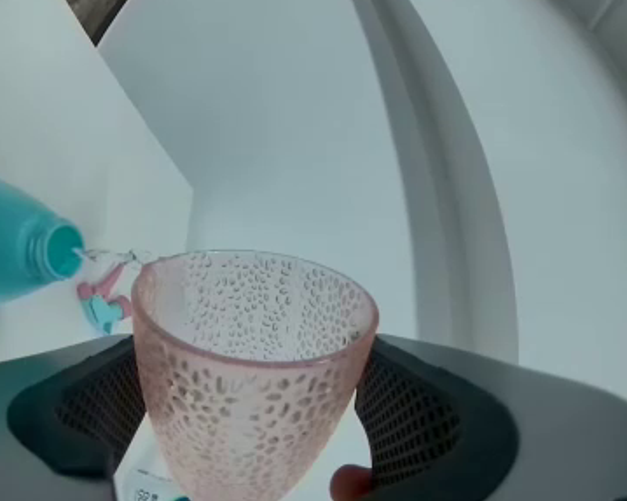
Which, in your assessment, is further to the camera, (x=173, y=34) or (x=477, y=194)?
(x=173, y=34)

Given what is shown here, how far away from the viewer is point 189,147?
0.694 metres

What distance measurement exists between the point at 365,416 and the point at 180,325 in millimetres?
74

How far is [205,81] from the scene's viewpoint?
30.09 inches

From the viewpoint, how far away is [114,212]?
0.290 m

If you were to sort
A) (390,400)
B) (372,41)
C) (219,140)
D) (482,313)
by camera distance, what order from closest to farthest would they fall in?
1. (390,400)
2. (482,313)
3. (219,140)
4. (372,41)

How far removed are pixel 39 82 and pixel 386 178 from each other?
760mm

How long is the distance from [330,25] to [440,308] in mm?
1133

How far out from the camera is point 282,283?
0.354ft

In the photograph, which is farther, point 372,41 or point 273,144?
point 372,41

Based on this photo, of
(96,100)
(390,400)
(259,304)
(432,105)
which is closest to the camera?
(390,400)

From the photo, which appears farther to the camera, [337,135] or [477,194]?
[337,135]

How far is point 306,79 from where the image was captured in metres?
0.803

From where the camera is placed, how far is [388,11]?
94.5cm

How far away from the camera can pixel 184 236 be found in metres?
0.567

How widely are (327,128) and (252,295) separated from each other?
76.0 cm

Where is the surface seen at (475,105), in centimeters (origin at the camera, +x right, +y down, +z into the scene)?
(47.7, -38.1, 64.7)

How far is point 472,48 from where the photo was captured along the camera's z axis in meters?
0.728

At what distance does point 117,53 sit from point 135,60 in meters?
0.152

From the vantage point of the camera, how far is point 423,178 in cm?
74.7

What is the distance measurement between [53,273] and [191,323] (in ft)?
0.201

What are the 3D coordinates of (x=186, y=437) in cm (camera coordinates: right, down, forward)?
(-3.0, 5.0, 5.8)

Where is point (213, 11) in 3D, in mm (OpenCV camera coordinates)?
(-421, -1132, 880)
